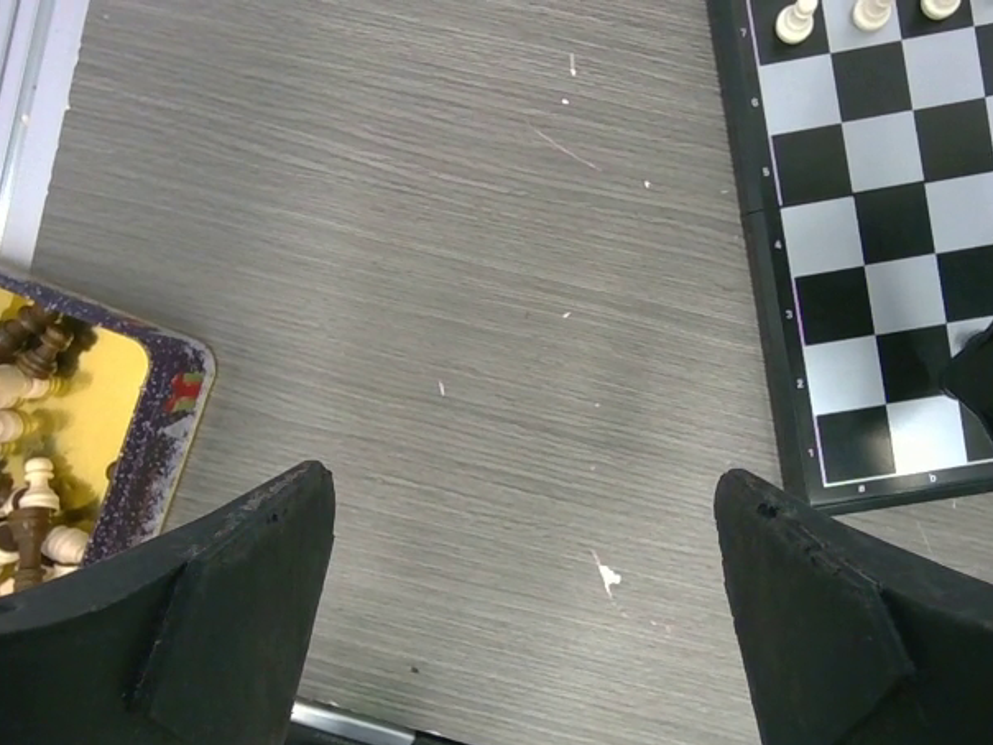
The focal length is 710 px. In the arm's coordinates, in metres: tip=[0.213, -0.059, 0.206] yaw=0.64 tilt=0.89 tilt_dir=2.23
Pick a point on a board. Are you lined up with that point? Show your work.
Board: at (909, 127)
Spot straight below the gripper: (539, 442)
Offset right in the picture ≈ 0.165 m
Offset up in the picture ≈ 0.141 m
Picture right, in the arm's axes = (cos(yaw), sin(yaw)) = (cos(0.64), sin(0.64)) = (0.802, 0.597)
Picture up, in the arm's axes = (-sin(yaw), cos(yaw)) = (-0.597, 0.802)
Move = offset right × picture right + offset up × picture up = 0.165 × (0.802, 0.597) + 0.141 × (-0.597, 0.802) = (0.048, 0.212) m
Target = tip + move = (0.213, -0.059) + (0.048, 0.212) = (0.261, 0.153) m
Length of the move = √(0.048² + 0.212²) = 0.217 m
Lined up (within 0.02 m)? 0.217 ≥ 0.02, so no
